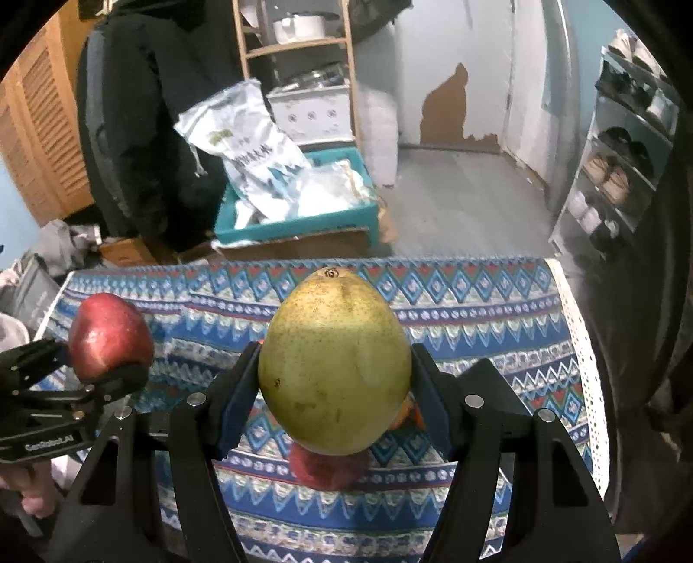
Give me the depth of the spot at x=282, y=314. (in cm) Roughly is fine. roughly 10cm
From where the camera stands, is the green-yellow pear at x=335, y=360 or the spot at x=469, y=186 closer? the green-yellow pear at x=335, y=360
Need the closer of the spot at x=293, y=281 and the spot at x=332, y=482 to the camera. the spot at x=332, y=482
Give me the range from the camera to the spot at x=447, y=127. (in cm) Roughly is fine. roughly 133cm
Pick the farther one: the spot at x=498, y=323 or the spot at x=147, y=296. the spot at x=147, y=296
Estimate the real-world distance between the spot at x=293, y=281 and the green-yellow pear at x=335, y=360. (in cm) Roughly is fine. roughly 31cm
I'm wondering how far the spot at x=447, y=127 is from the spot at x=147, y=296. (in cm) Roughly is fine. roughly 168cm
